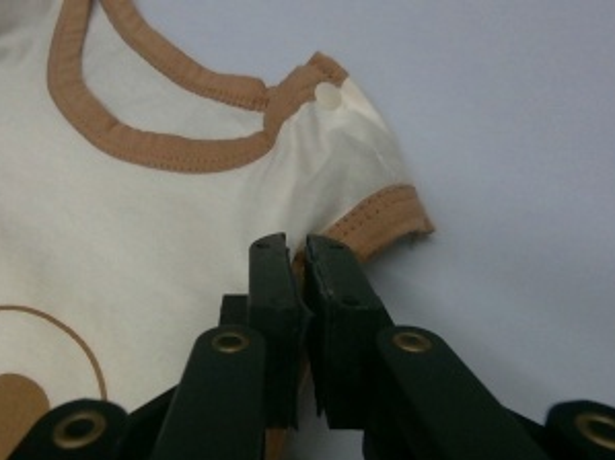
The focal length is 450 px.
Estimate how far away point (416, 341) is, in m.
0.071
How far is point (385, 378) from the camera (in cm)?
6.6
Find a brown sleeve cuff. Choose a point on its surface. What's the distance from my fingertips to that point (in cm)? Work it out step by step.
Where the fingertips would meet: at (293, 271), depth ≈ 11.2 cm
Brown sleeve cuff: at (379, 218), depth ≈ 10.2 cm
Ahead = object depth - fingertip depth = 10.2 - 11.2 = -1.0 cm
Right of the fingertips ≈ 1.9 cm
Down from the fingertips ≈ -1.3 cm
Distance = √(ahead² + right² + down²) = √((-1.0)² + 1.9² + (-1.3)²) = 2.5 cm
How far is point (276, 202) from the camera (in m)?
0.111
